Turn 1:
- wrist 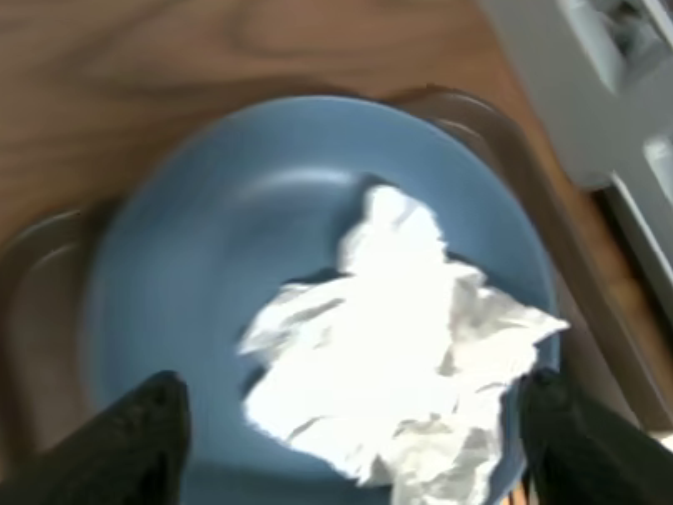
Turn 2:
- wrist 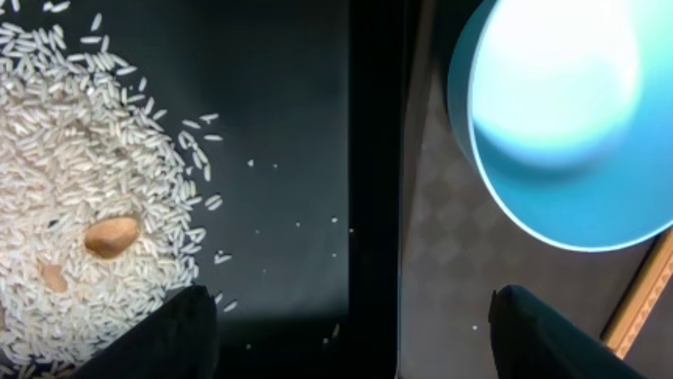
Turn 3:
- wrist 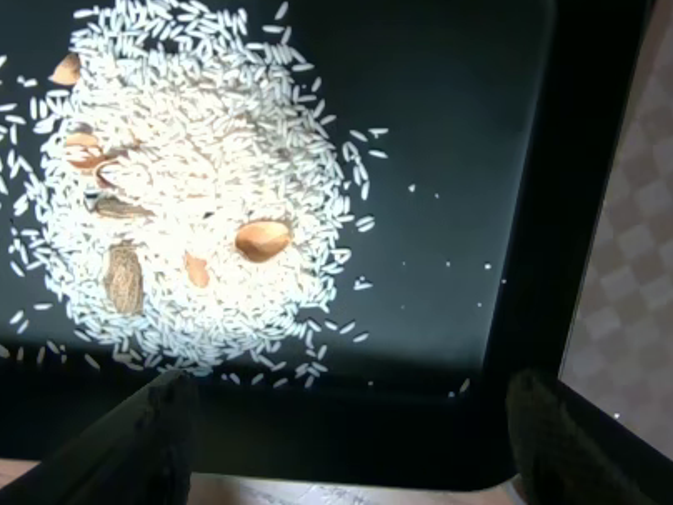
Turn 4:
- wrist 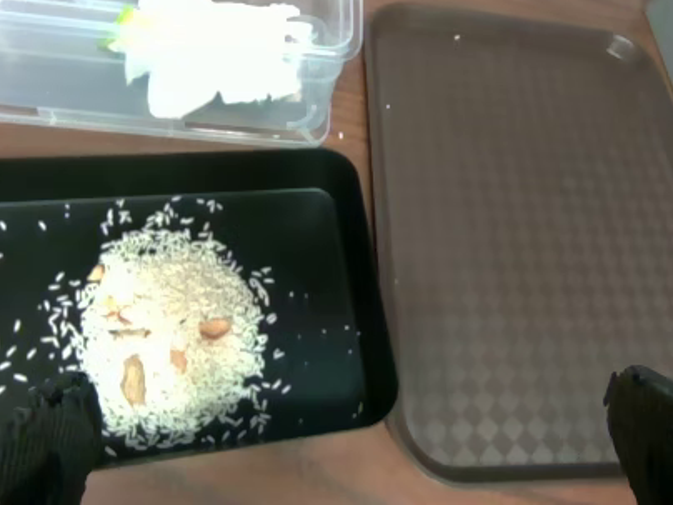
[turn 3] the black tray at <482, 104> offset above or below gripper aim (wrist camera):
Up 20mm.
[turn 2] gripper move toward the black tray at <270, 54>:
Left 31mm, then up 12mm, then forward 121mm.
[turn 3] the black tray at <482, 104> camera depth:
193mm.
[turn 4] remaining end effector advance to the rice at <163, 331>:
193mm.
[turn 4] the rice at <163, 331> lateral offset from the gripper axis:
Left 114mm.
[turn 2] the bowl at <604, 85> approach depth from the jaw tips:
148mm.
